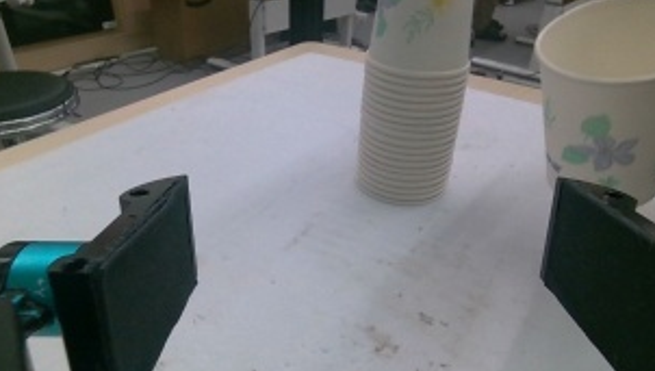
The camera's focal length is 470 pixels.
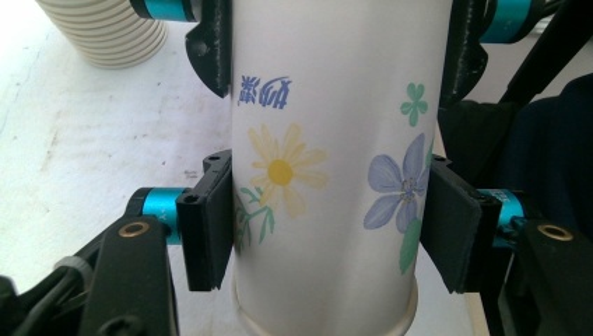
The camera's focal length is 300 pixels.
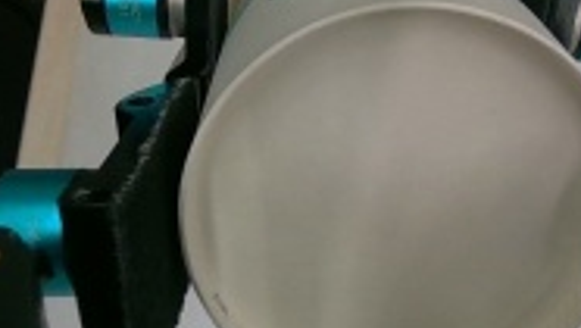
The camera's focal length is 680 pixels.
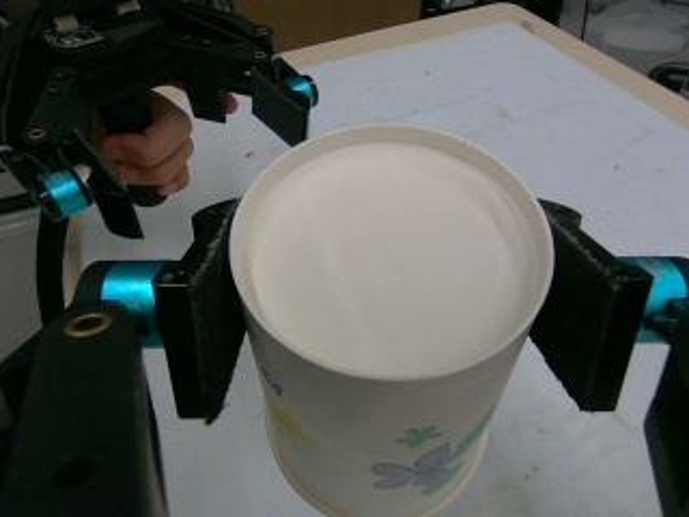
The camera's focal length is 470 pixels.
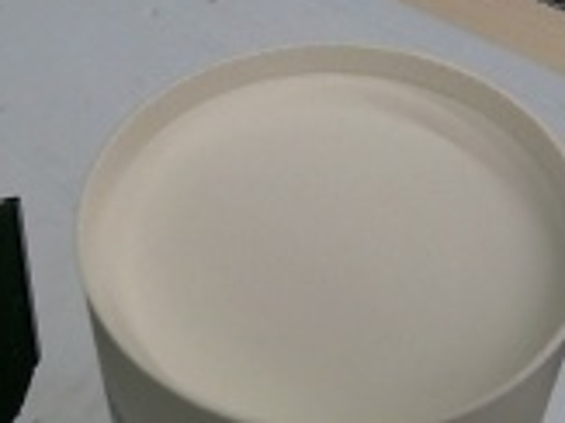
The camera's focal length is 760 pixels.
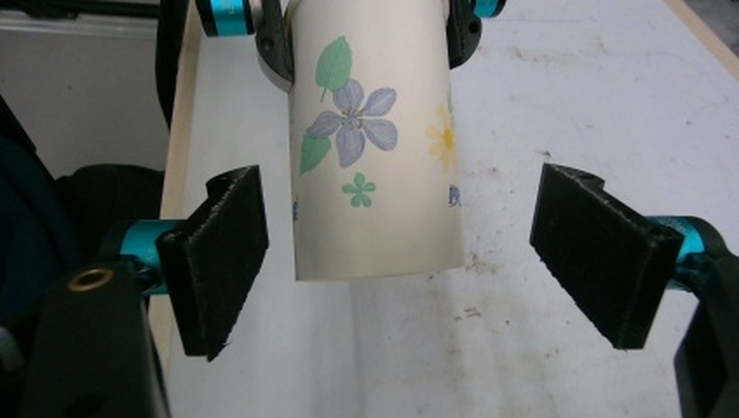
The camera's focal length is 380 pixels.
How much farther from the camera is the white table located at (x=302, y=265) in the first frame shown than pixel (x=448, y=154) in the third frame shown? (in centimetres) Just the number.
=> 21.3
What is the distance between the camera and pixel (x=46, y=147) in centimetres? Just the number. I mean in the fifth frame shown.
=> 35.1
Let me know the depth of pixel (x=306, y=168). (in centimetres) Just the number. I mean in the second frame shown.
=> 6.2
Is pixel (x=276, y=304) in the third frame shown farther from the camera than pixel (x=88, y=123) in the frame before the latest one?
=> no
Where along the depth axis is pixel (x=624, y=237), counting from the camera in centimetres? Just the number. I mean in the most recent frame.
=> 6.7
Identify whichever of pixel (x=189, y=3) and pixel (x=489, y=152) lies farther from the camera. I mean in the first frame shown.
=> pixel (x=189, y=3)
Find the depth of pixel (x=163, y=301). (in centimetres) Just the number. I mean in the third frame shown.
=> 8.7
